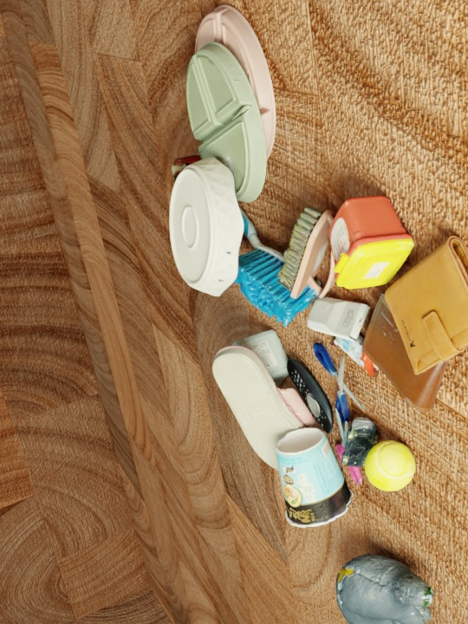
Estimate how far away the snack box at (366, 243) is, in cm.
89.6
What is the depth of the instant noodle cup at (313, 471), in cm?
120.9
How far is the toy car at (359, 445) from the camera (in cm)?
112.0
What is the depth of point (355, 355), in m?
1.037
